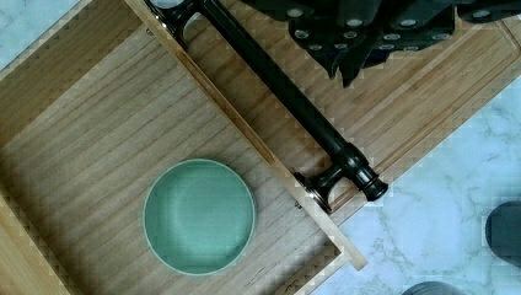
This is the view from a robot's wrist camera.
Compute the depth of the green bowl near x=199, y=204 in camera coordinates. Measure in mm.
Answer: 421 millimeters.
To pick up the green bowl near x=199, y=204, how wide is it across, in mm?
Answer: 115 millimeters.
